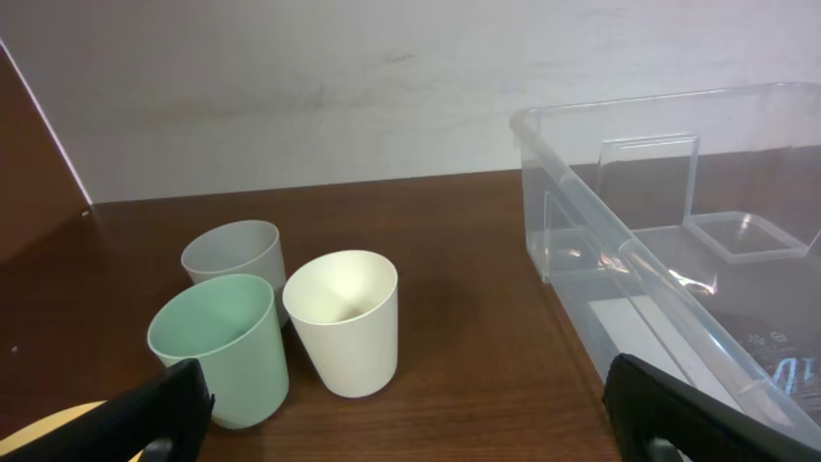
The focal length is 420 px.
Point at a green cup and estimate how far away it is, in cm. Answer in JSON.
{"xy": [214, 326], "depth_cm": 30.1}
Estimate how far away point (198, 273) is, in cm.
30.4
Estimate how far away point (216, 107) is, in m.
0.587
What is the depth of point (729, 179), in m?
0.424
